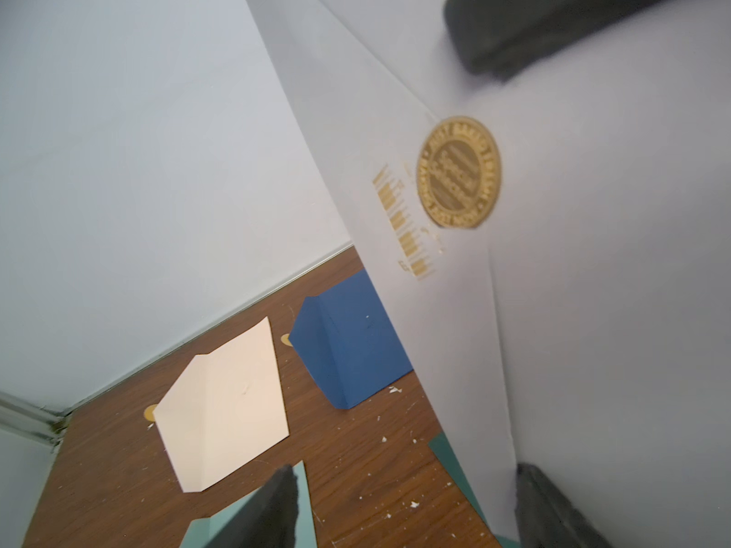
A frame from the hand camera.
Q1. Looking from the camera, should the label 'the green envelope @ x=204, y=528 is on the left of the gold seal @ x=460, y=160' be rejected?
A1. no

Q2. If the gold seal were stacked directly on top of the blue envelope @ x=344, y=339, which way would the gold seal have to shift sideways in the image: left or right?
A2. left

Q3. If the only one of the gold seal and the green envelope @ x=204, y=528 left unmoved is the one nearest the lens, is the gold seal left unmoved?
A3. yes

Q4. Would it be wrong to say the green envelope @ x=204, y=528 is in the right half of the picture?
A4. yes

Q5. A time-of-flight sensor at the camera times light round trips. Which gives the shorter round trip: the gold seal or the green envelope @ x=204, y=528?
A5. the gold seal

